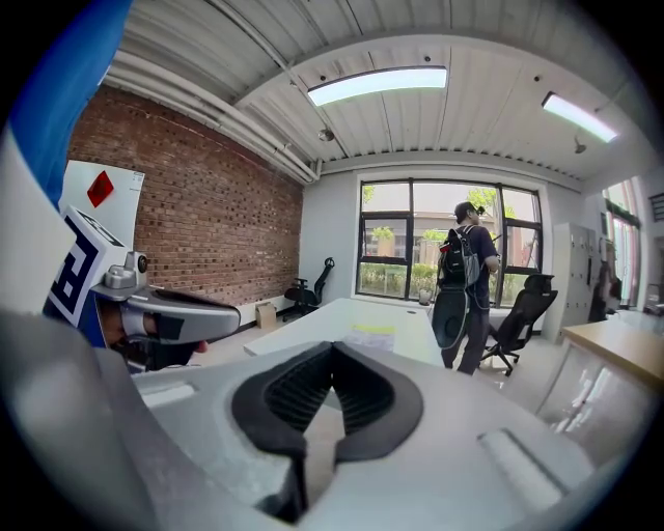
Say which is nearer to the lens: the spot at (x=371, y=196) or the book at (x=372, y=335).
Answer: That would be the book at (x=372, y=335).
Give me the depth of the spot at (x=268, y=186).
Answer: Roughly 2.22 m from the viewpoint.
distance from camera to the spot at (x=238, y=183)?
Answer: About 1.74 m from the camera.
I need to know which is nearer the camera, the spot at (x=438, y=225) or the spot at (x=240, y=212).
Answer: Pretty sure it's the spot at (x=240, y=212).
